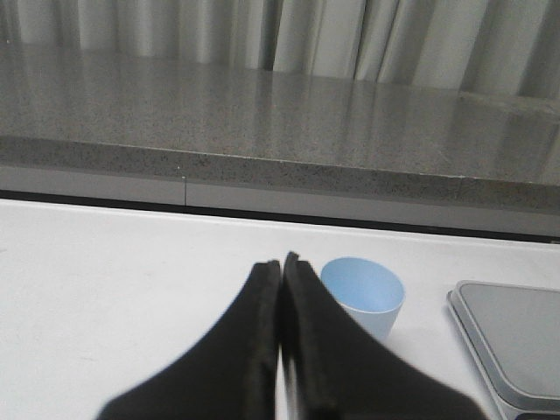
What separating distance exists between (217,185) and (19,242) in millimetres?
241

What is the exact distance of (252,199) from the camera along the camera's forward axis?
600 mm

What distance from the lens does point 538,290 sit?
1.532 feet

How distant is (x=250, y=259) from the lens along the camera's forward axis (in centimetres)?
52.2

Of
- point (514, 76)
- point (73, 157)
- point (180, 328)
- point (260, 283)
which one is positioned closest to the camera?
point (260, 283)

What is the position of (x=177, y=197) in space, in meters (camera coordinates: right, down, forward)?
(-0.143, 0.007, 0.597)

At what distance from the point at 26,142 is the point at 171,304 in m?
0.29

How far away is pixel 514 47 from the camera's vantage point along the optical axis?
109.8 cm

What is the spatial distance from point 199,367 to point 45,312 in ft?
1.37

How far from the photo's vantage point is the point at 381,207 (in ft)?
2.00

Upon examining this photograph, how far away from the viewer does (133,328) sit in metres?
0.41

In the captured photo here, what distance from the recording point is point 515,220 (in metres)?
0.63

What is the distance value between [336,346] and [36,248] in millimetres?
519

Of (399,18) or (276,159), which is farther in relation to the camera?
(399,18)

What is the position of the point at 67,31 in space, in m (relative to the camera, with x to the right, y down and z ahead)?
(-0.514, -0.388, 1.054)

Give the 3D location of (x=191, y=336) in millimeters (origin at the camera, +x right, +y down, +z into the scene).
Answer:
(-84, 135, 406)

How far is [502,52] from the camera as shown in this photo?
3.657 feet

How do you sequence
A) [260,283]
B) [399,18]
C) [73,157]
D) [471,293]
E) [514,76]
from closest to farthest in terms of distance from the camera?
[260,283] → [471,293] → [73,157] → [399,18] → [514,76]

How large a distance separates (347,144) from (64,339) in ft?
1.43

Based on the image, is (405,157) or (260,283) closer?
(260,283)

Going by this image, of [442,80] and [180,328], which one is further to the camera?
[442,80]

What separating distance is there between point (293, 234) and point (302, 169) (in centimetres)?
8.9

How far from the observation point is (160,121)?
644mm
